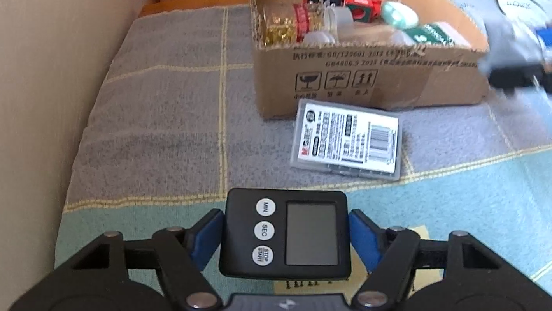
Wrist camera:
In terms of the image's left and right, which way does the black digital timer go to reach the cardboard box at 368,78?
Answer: right
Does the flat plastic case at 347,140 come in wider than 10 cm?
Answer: no
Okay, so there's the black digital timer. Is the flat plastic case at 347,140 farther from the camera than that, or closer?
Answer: farther
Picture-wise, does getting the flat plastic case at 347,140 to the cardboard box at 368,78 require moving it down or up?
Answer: up
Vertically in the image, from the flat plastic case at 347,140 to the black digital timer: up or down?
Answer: down
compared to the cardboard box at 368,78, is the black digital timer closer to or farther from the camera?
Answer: closer
